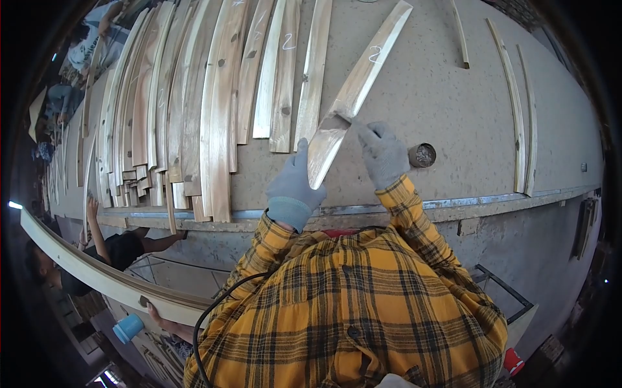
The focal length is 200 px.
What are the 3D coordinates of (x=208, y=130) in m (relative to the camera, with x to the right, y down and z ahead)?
(-0.266, -0.164, 0.435)

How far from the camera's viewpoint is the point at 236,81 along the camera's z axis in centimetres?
43.9

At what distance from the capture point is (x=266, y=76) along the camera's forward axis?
44.2 centimetres

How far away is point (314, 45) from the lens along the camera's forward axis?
411 mm

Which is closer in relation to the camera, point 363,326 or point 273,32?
point 363,326

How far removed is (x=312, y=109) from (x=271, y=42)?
0.815 feet

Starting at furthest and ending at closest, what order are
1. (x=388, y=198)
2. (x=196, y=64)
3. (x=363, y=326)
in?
1. (x=196, y=64)
2. (x=388, y=198)
3. (x=363, y=326)

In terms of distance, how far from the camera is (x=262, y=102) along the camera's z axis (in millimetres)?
453

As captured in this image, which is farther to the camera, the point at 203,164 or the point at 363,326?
the point at 203,164

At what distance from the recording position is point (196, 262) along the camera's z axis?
56.48 inches

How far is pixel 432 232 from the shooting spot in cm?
31.5

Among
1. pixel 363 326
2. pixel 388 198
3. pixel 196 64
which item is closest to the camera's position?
pixel 363 326

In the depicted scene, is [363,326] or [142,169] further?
[142,169]

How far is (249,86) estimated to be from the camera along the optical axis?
1.477 feet

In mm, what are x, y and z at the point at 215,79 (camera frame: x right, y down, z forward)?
(-260, -307, 414)

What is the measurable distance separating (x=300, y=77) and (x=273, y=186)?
319 mm

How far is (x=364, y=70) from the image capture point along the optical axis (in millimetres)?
341

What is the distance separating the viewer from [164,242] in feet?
4.02

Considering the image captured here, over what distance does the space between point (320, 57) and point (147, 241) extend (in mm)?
1564

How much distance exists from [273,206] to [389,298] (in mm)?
210

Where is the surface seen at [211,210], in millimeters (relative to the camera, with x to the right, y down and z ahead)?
(-264, 40, 468)

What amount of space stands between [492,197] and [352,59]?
0.57m

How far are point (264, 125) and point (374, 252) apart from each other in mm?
387
